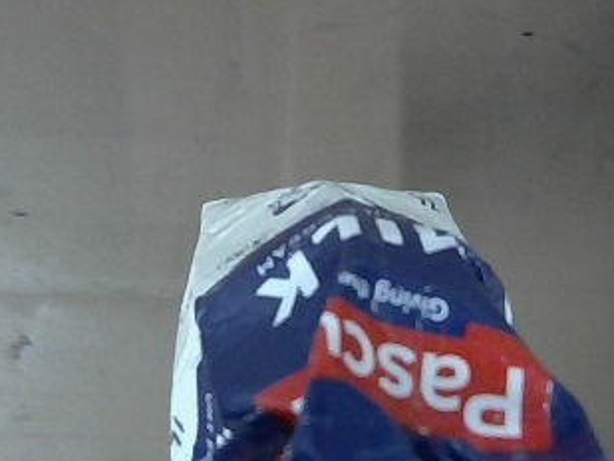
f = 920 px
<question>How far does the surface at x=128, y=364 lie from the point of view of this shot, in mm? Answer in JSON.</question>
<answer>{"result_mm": 429}</answer>
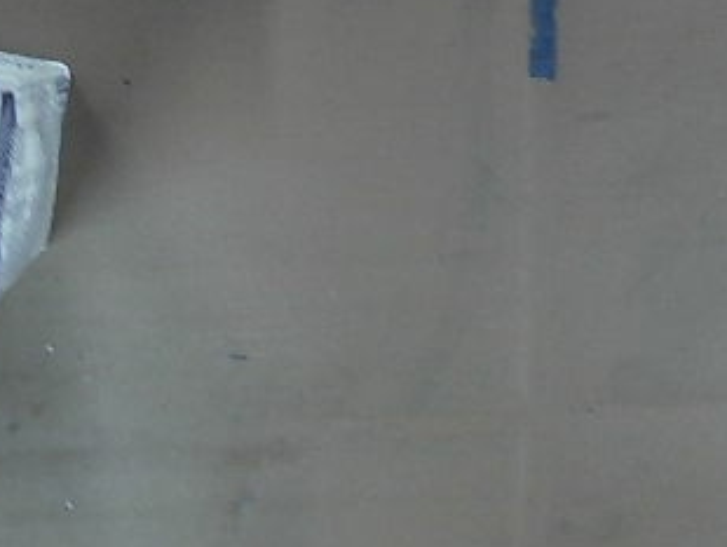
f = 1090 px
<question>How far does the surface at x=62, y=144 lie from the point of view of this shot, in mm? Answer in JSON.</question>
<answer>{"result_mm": 394}</answer>
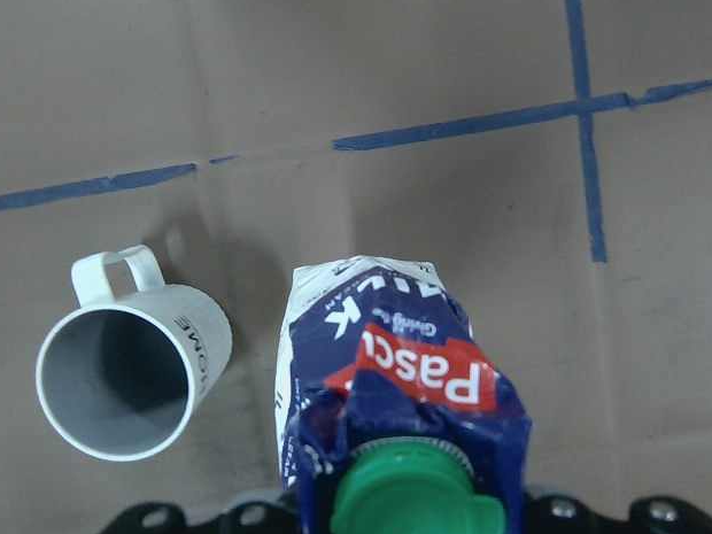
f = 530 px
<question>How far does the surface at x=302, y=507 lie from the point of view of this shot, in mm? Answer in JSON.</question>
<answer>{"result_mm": 113}</answer>
